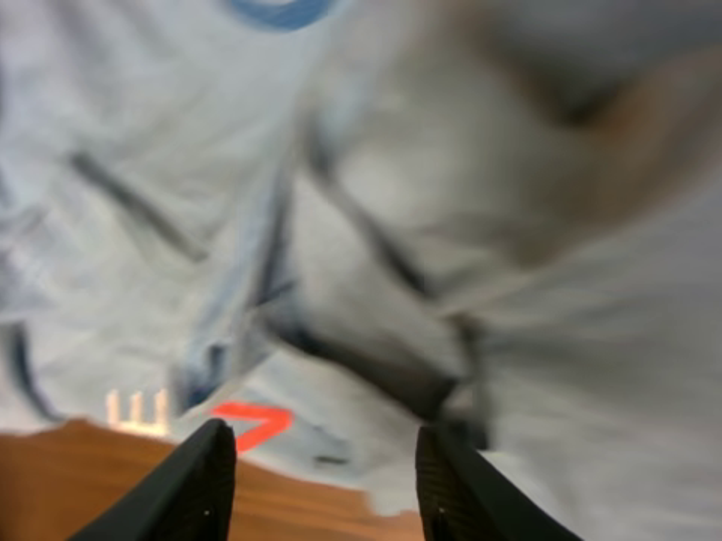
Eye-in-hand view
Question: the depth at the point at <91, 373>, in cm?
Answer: 23.6 cm

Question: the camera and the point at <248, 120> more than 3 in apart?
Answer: Yes

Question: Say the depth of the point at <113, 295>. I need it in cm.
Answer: 19.9 cm

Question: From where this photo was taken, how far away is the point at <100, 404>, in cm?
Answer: 24.0 cm

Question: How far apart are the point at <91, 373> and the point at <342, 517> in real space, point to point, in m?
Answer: 0.146 m

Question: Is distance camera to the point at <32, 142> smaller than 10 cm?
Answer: No

